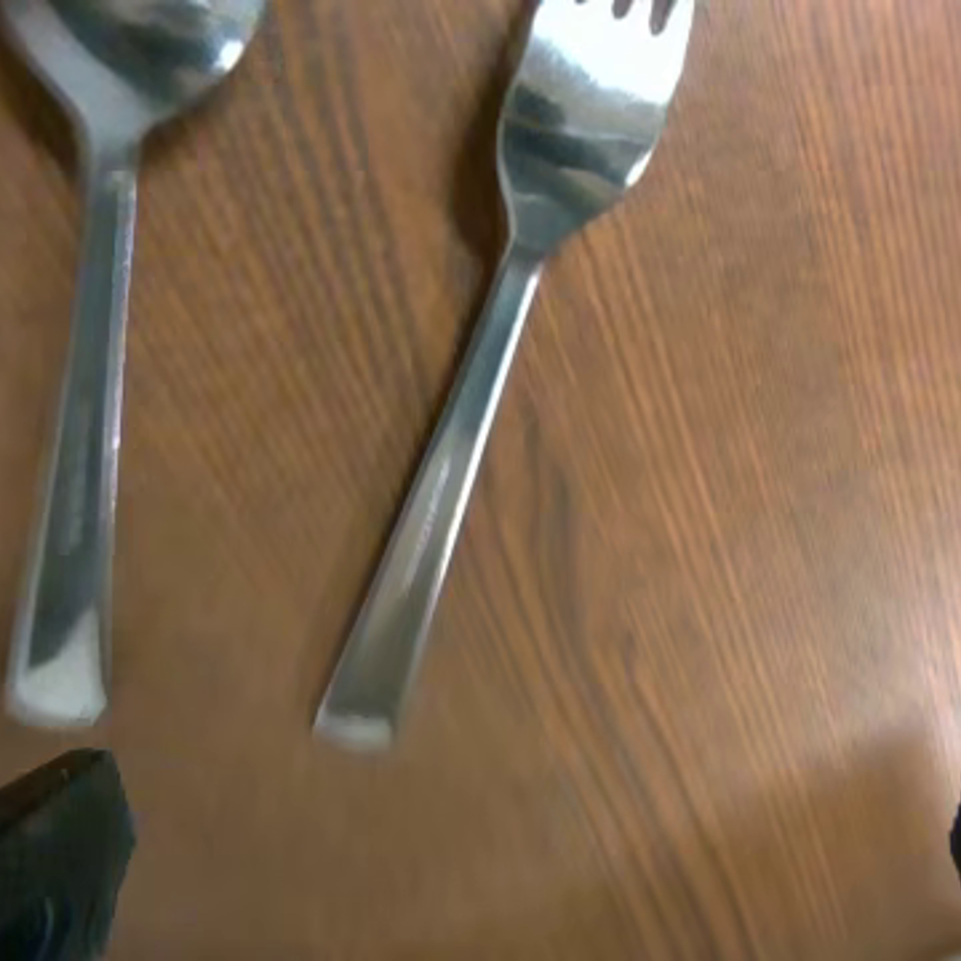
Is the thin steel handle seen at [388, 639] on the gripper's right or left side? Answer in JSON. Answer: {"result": "left"}
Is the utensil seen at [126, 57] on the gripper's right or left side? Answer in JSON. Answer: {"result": "left"}
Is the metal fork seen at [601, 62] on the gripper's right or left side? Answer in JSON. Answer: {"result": "right"}
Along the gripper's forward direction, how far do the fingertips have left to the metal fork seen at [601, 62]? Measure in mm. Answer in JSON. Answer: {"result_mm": 86}
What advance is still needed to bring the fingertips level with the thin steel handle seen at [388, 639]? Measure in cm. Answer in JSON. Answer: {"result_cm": 8.9}
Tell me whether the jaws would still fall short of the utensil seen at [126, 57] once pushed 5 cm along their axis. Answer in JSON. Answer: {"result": true}
